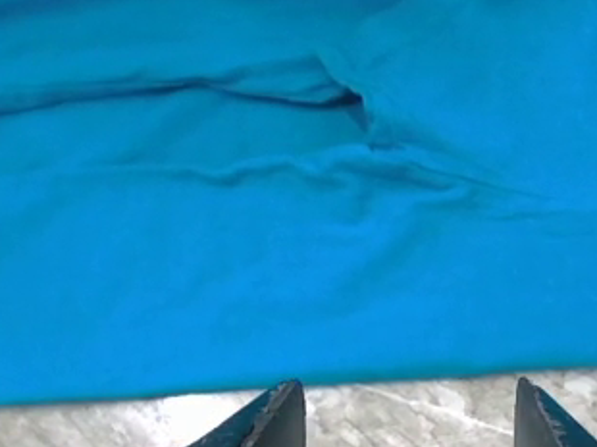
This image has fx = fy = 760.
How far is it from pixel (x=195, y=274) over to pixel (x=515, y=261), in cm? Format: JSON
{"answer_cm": 14.3}
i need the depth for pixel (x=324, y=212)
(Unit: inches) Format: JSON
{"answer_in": 13.7}
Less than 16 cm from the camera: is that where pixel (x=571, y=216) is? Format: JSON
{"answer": false}
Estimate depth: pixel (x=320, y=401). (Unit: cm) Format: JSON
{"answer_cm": 32.5}
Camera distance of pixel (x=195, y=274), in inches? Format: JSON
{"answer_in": 13.9}
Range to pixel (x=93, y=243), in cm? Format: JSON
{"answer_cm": 36.9}
